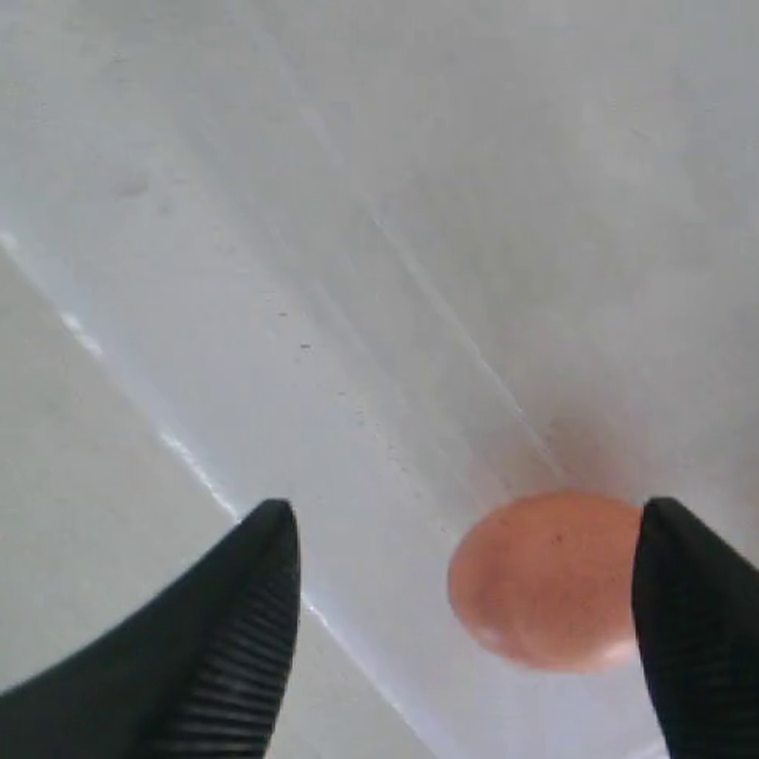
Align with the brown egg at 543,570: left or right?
right
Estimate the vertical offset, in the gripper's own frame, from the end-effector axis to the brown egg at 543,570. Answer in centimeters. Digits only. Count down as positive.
3.7
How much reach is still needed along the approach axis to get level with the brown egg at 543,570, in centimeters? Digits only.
4.6
